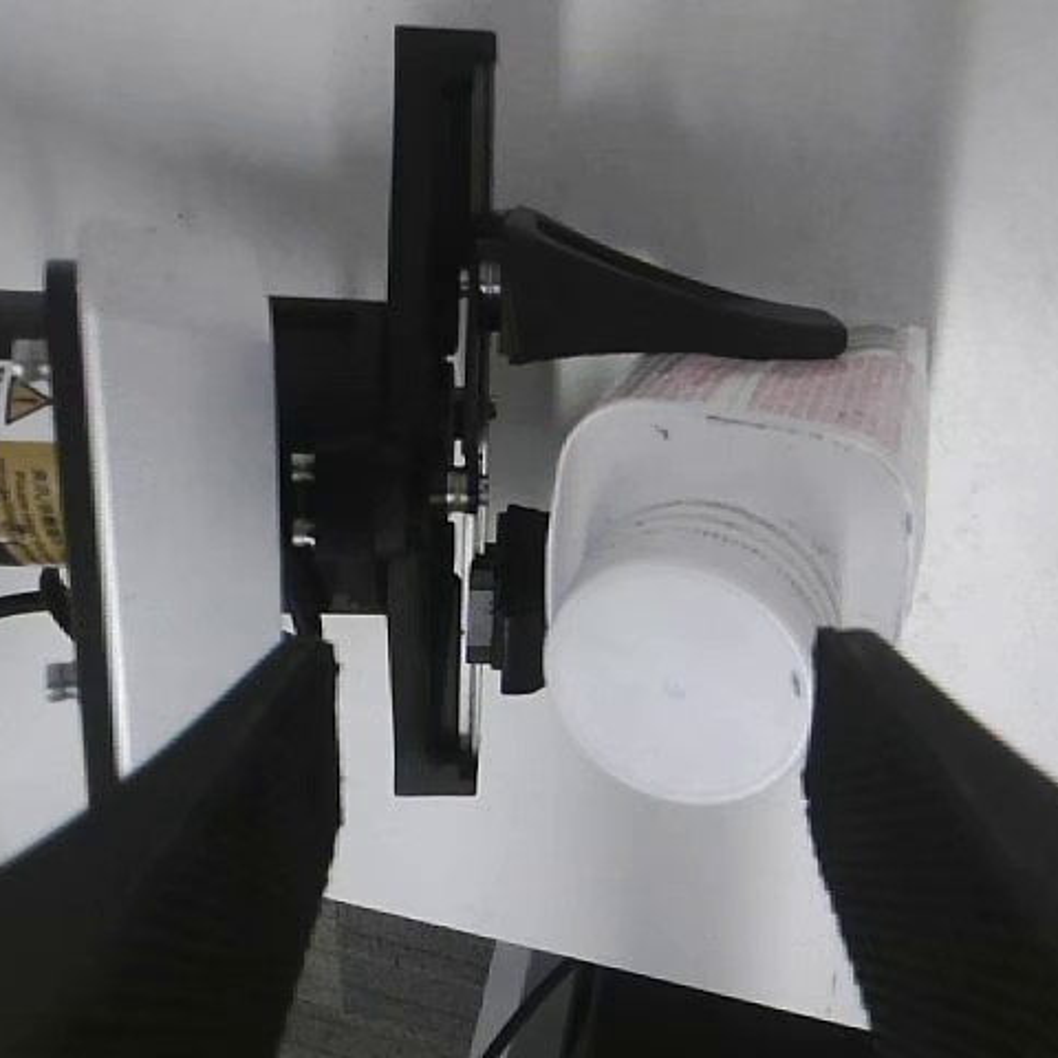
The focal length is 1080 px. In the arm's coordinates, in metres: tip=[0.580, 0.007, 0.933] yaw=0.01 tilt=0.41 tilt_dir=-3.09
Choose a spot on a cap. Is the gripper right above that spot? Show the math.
Cap: pixel (673, 673)
Going straight down, the gripper lands at: (655, 593)
Error right in the image: about 0.004 m
Error up in the image: about -0.011 m
Image right, in the arm's axes = (cos(yaw), sin(yaw)) = (cos(0.01), sin(0.01)) = (1.000, 0.010)
Image up, in the arm's axes = (-sin(yaw), cos(yaw)) = (-0.010, 1.000)
Move = error right * image right + error up * image up = 0.004 * (1.000, 0.010) + (-0.011) * (-0.010, 1.000) = (0.004, -0.011) m
New position = tip + move = (0.580, 0.007) + (0.004, -0.011) = (0.584, -0.004) m
Distance to move = sqrt(0.004^2 + (-0.011)^2) = 0.012 m
Lined up (within 0.02 m)? 0.012 < 0.02, so yes
